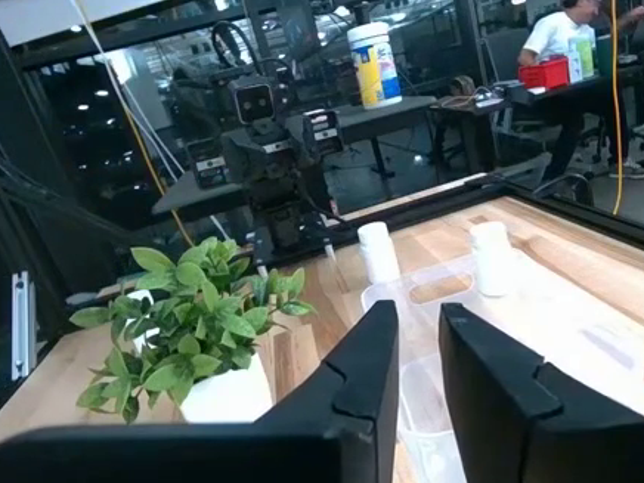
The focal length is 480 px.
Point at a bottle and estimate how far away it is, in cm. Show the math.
Pixel: (378, 253)
Opposite edges: (369, 225), (387, 281)
Span in pixels = √((387 - 369)² + (281 - 225)²) = 59 px
Physical span ≈ 7.5 cm
Depth = focal length × physical span / span in pixels = 480 × 7.5 / 59 = 61.0 cm
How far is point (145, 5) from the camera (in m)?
3.328
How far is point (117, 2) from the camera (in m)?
3.299
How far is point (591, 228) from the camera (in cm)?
60.4
